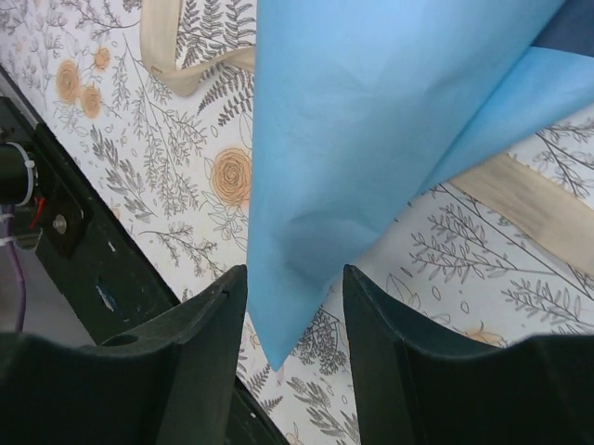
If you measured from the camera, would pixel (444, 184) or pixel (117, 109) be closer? Pixel (444, 184)
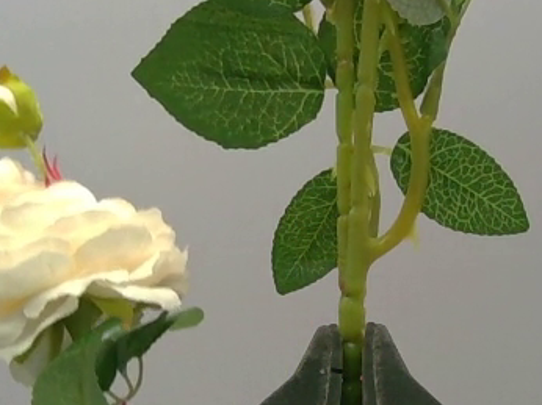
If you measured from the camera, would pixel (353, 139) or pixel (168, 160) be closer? Pixel (353, 139)
